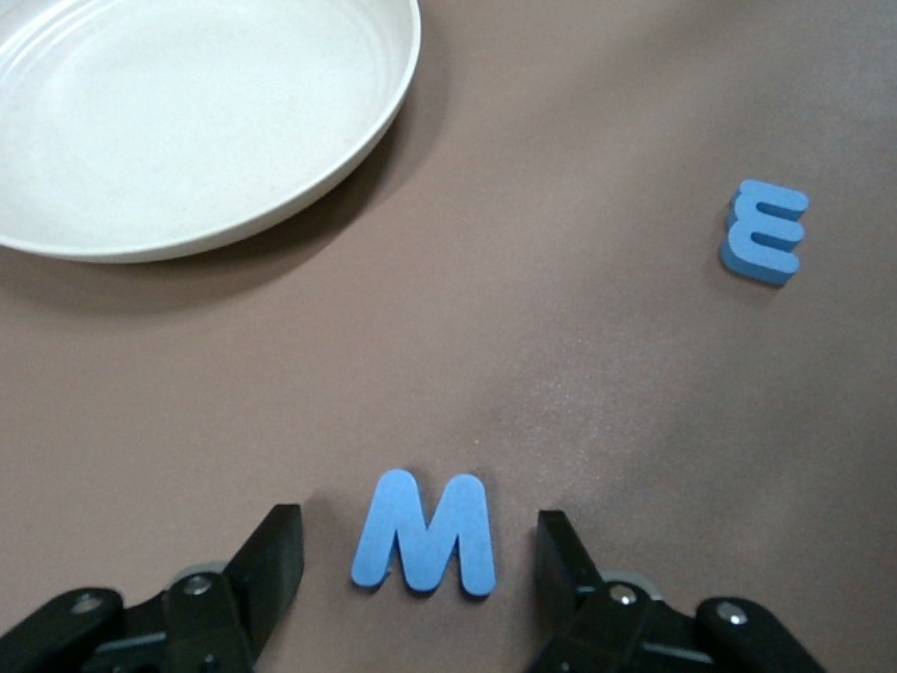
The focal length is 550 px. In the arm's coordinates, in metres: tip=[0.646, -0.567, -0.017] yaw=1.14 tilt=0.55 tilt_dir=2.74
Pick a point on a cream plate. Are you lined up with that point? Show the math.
Cream plate: pixel (337, 126)
Where the gripper would land: (418, 547)
Error right in the picture ≈ -0.032 m
Error up in the picture ≈ 0.159 m
Picture right, in the arm's axes = (cos(yaw), sin(yaw)) = (cos(1.14), sin(1.14)) = (0.418, 0.909)
Picture up, in the arm's axes = (-sin(yaw), cos(yaw)) = (-0.909, 0.418)
Move = error right × picture right + error up × picture up = -0.032 × (0.418, 0.909) + 0.159 × (-0.909, 0.418) = (-0.158, 0.037) m
Goal = tip + move = (0.646, -0.567) + (-0.158, 0.037) = (0.488, -0.530) m
Length of the move = √((-0.158)² + 0.037²) = 0.162 m
Lined up (within 0.02 m)? 0.162 ≥ 0.02, so no
